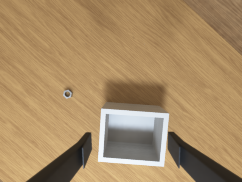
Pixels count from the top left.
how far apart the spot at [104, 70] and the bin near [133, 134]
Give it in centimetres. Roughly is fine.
14 centimetres.

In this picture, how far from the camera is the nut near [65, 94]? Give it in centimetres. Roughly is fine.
30 centimetres.

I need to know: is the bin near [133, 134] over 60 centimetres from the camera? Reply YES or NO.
NO.

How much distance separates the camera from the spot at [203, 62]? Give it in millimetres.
296 millimetres.

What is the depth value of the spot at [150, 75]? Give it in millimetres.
300 millimetres.

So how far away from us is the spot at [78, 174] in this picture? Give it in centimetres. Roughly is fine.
32 centimetres.

